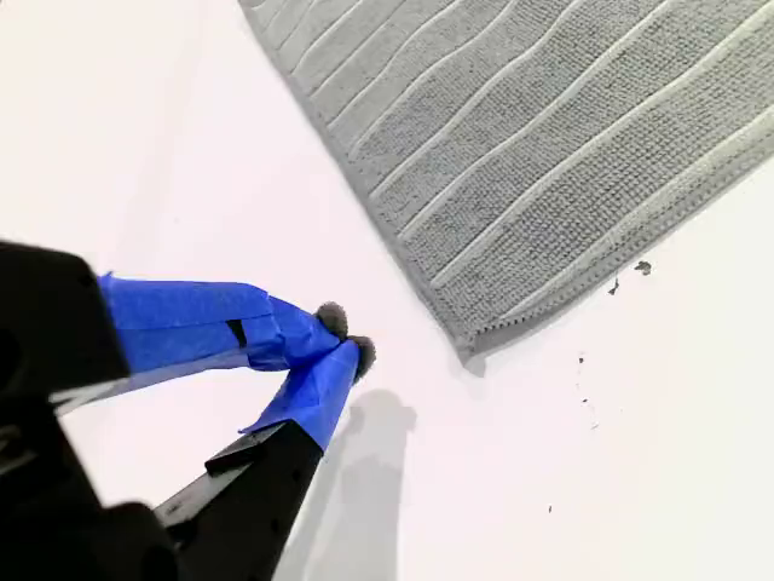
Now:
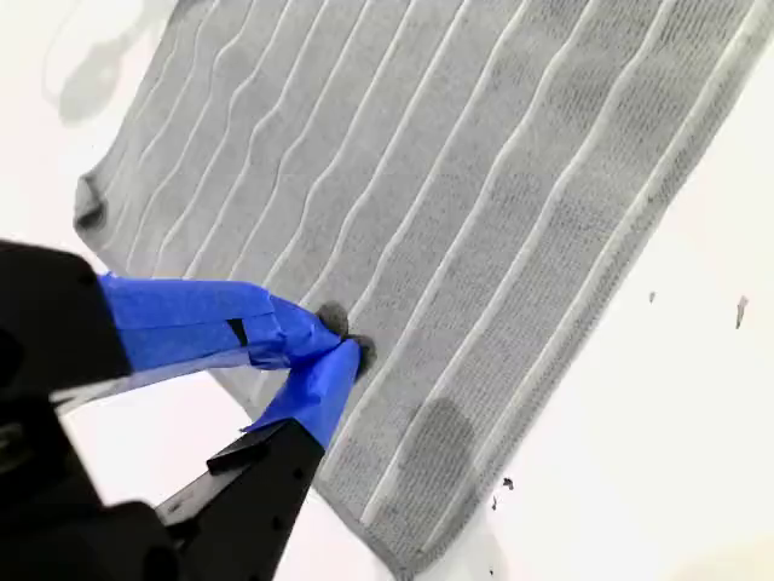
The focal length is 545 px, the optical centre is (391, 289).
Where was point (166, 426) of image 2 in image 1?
[237, 179]
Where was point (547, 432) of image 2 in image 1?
[722, 216]
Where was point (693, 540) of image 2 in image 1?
out of view
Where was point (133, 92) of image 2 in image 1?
out of view
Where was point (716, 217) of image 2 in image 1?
out of view
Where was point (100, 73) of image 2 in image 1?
out of view
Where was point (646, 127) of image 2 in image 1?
out of view
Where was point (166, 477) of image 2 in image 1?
[220, 228]
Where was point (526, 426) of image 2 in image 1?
[693, 206]
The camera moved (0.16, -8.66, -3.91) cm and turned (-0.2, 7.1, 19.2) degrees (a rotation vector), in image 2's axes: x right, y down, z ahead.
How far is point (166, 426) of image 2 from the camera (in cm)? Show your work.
In image 1: (237, 179)
Lens distortion: small
Without the rotation = (237, 179) rotated by (0.2, -7.1, -19.2) degrees = (132, 243)
Disparity in y = 243 - 426 = -183 px
Pixels from centre = 243 - 289 = -46 px
Depth = (focal length × move down - pixels from centre × move ahead) / disparity = (545 × (-8.66) - (-46) × (-3.91)) / (-183) = (-4719.7 - 179.86) / (-183) = -4899.56 / (-183) = 26.8 cm
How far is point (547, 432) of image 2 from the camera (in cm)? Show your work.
In image 1: (722, 216)
Lens distortion: small
Without the rotation = (722, 216) rotated by (0.2, -7.1, -19.2) degrees = (598, 131)
Disparity in y = 131 - 432 = -301 px
Pixels from centre = 131 - 289 = -158 px
Depth = (focal length × move down - pixels from centre × move ahead) / disparity = (545 × (-8.66) - (-158) × (-3.91)) / (-301) = (-4719.7 - 617.78) / (-301) = -5337.48 / (-301) = 17.7 cm
